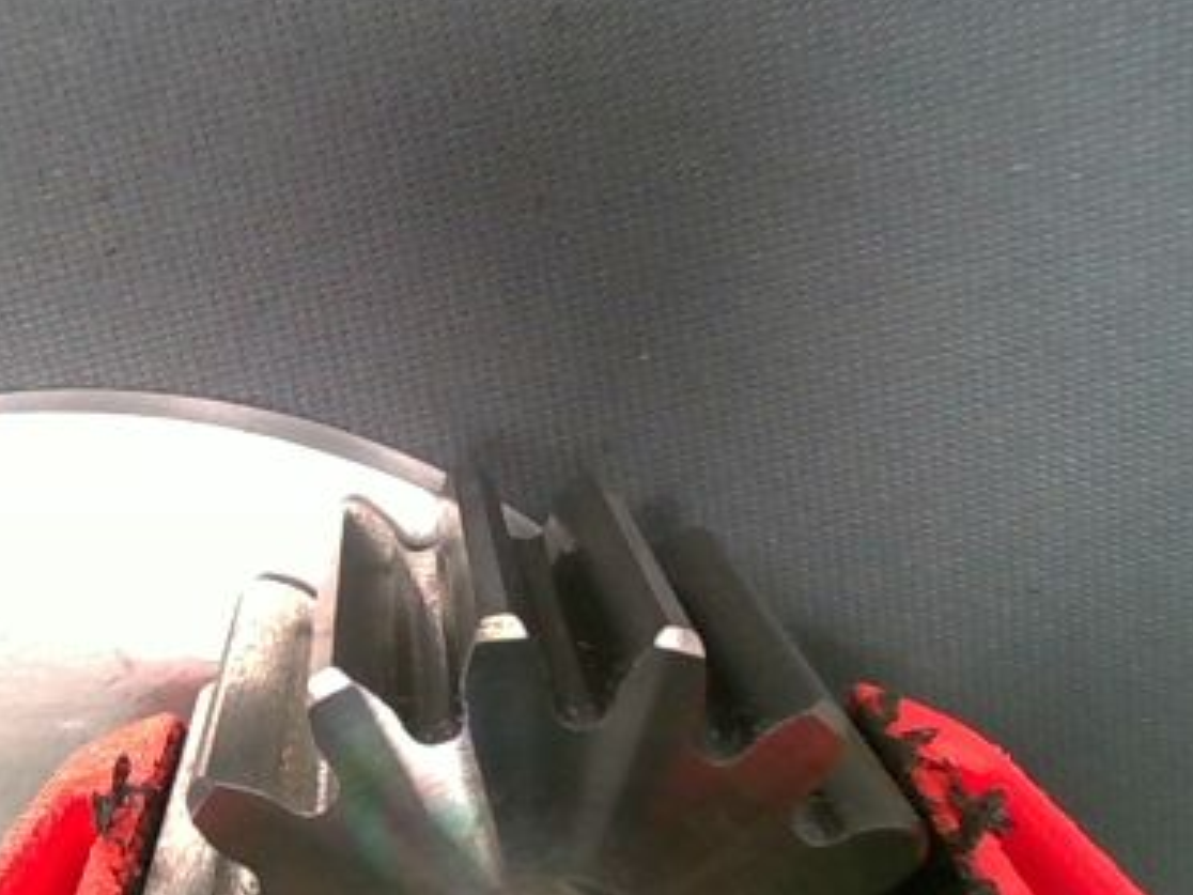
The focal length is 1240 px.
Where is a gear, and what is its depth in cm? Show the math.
Position in the image: (530, 845)
Opposite edges: (161, 842), (922, 842)
Apparent size = 922 − 161 = 761 px
Actual size ≈ 4.7 cm
Distance = focal length × actual size / apparent size = 1240 × 4.7 / 761 = 7.7 cm
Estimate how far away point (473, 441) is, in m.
0.10
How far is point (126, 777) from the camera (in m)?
0.09
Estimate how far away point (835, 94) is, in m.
0.10
